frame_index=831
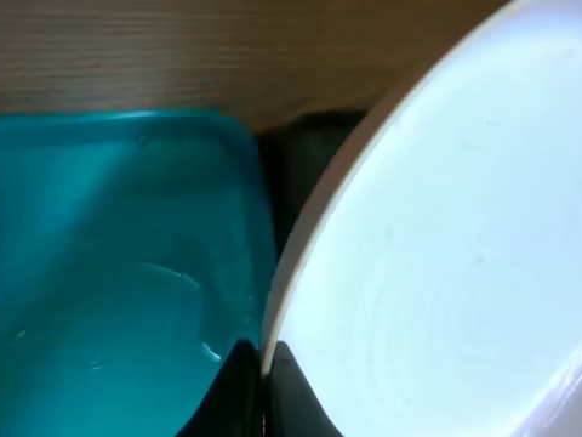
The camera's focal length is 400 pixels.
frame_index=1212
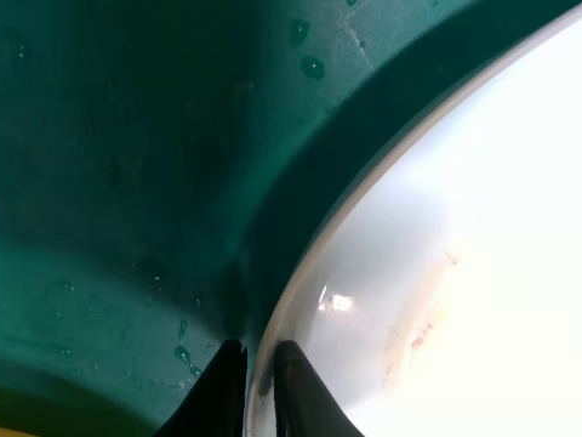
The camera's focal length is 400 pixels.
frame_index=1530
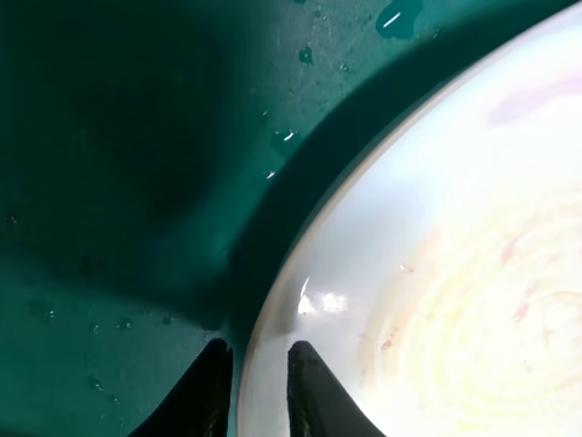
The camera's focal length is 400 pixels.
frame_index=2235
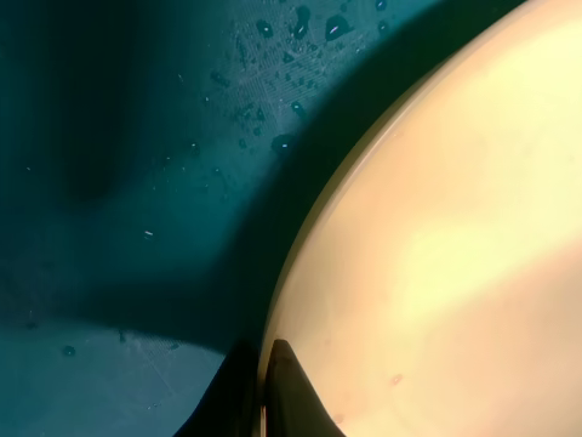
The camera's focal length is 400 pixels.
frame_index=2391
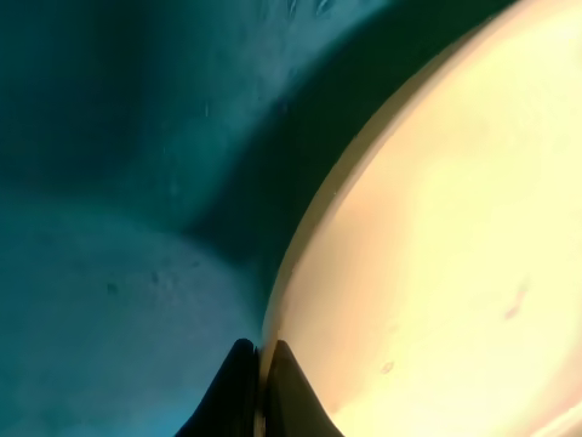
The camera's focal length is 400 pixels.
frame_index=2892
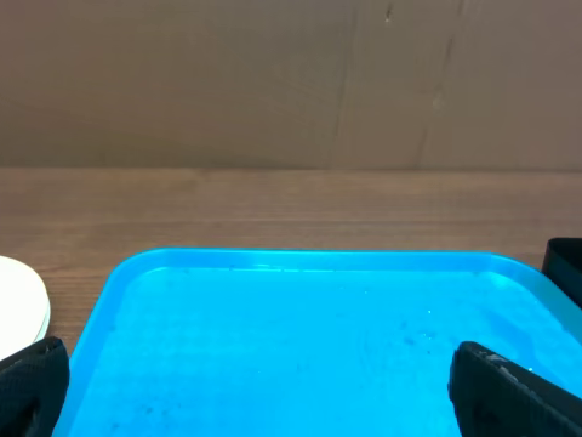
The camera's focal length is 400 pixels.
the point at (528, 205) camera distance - 564mm
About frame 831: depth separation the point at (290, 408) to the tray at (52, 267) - 142mm
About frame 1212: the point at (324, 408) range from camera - 63mm
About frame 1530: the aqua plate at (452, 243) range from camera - 103mm
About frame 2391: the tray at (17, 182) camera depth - 88mm
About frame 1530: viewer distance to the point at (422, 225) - 100mm
